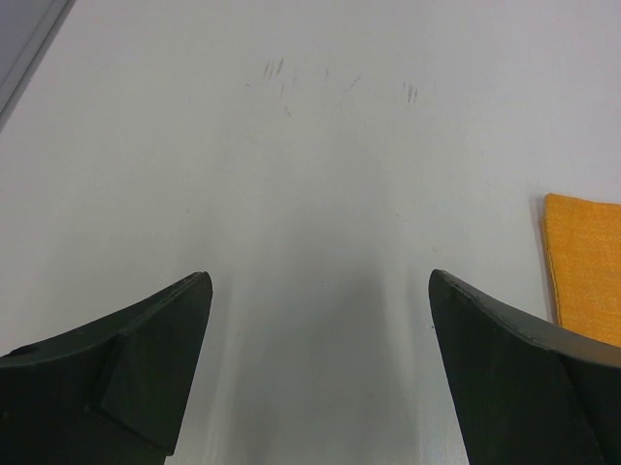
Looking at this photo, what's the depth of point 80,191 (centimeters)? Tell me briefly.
That's 22.0 centimeters.

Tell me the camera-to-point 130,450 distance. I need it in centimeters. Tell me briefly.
About 8.9 centimeters from the camera.

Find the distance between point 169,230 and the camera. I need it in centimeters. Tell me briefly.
About 20.7 centimeters from the camera.

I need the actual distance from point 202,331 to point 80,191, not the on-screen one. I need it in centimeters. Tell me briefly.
About 13.8 centimeters.

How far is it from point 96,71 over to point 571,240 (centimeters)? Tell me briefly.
About 31.5 centimeters.

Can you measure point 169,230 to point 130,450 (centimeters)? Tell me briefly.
Approximately 13.5 centimeters.

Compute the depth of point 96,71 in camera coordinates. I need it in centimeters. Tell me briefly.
Somewhere near 26.1 centimeters.

